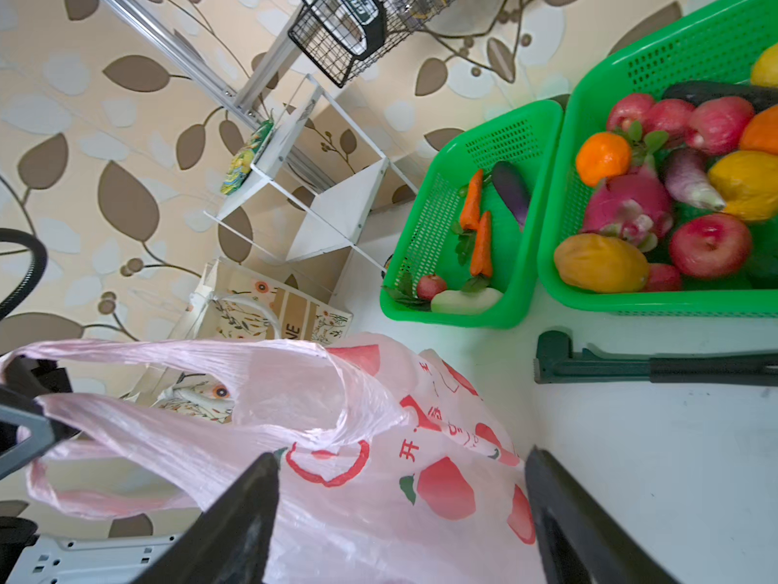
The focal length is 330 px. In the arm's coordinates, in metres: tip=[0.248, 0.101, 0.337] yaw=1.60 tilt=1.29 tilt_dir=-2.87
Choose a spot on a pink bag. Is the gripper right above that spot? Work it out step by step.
Pink bag: at (402, 503)
Going straight down, the gripper lands at: (641, 551)
Gap right in the image ≈ -0.094 m
Gap up in the image ≈ 0.018 m
Image right, in the arm's axes = (cos(yaw), sin(yaw)) = (cos(1.60), sin(1.60)) = (-0.029, 1.000)
Image up, in the arm's axes = (-sin(yaw), cos(yaw)) = (-1.000, -0.029)
Move = gap right × image right + gap up × image up = -0.094 × (-0.029, 1.000) + 0.018 × (-1.000, -0.029) = (-0.015, -0.095) m
New position = tip + move = (0.248, 0.101) + (-0.015, -0.095) = (0.233, 0.006) m
Length of the move = √((-0.015)² + (-0.095)²) = 0.096 m
Lined up (within 0.02 m)? 0.096 ≥ 0.02, so no
